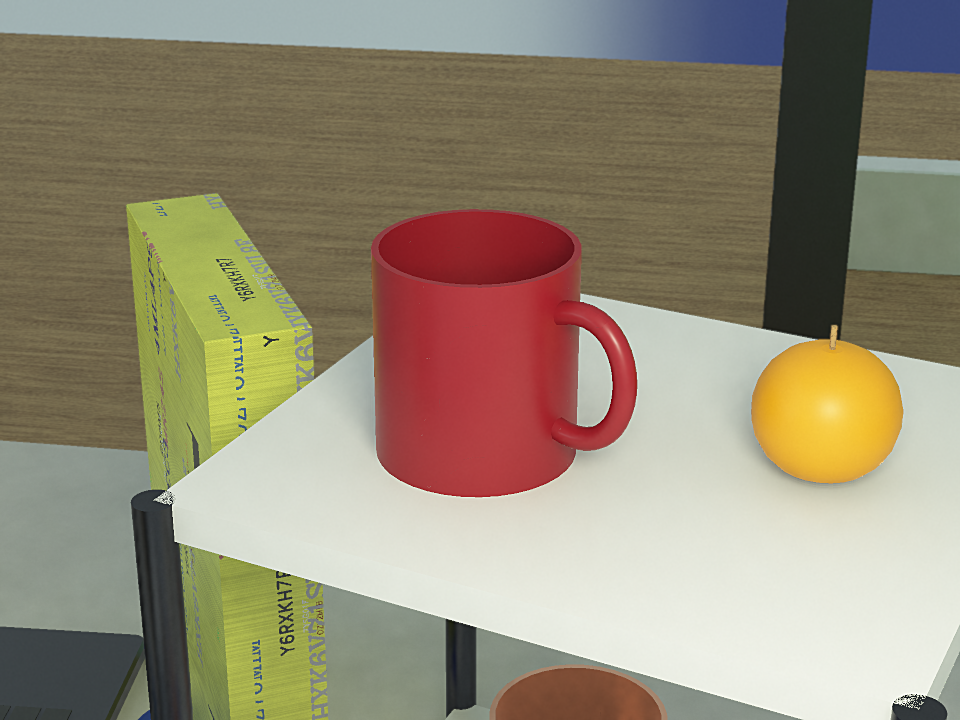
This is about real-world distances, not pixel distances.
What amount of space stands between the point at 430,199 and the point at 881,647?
3589 millimetres

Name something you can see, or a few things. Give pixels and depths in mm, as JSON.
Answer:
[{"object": "mug", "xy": [485, 353], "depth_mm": 722}]

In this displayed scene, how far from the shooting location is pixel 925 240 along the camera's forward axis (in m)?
3.765

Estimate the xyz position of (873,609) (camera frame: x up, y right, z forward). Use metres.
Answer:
(-0.093, 0.147, 0.675)

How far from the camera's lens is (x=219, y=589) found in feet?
3.049

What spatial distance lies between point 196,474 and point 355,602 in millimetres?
470

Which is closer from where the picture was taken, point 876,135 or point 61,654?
point 61,654

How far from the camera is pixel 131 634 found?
116.3cm

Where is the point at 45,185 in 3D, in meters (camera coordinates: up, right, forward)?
(0.413, -1.027, 4.280)

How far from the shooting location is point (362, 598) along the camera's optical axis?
1.225 meters

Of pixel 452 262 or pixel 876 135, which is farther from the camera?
pixel 876 135

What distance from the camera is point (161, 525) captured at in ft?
2.436

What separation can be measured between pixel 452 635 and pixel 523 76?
13.616 feet

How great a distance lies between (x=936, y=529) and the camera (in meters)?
0.727

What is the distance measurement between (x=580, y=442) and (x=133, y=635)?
0.515 m

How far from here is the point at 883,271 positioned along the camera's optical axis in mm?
3810

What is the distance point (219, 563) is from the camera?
91.7cm
